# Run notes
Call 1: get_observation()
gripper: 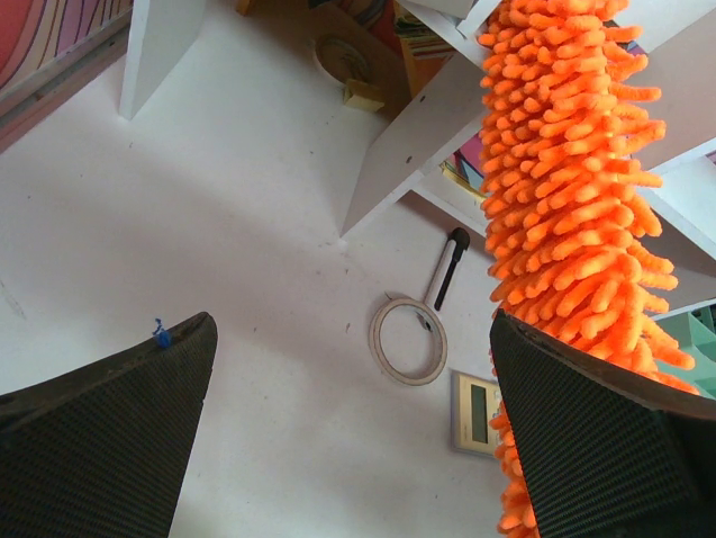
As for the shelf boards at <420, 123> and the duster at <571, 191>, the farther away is the shelf boards.
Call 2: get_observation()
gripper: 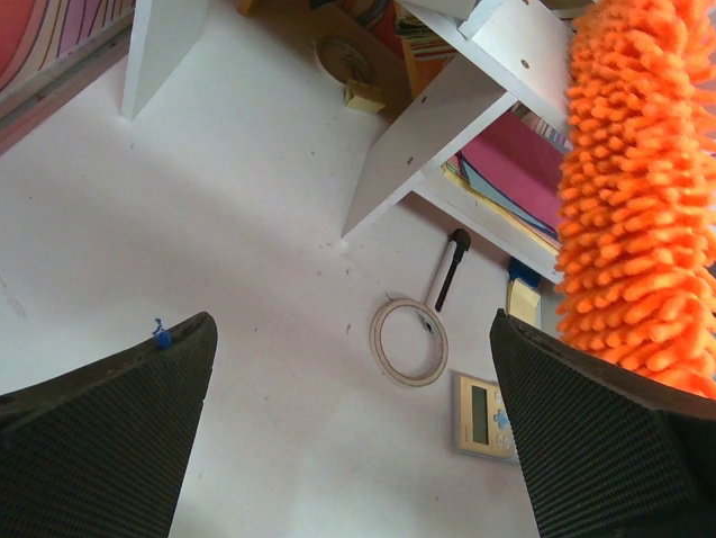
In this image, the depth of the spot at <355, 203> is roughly 0.504 m.
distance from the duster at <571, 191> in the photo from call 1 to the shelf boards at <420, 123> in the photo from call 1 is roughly 0.245 m
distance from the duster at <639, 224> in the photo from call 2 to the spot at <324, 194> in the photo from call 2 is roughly 0.334 m
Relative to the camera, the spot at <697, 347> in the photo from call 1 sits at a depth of 0.689 m.
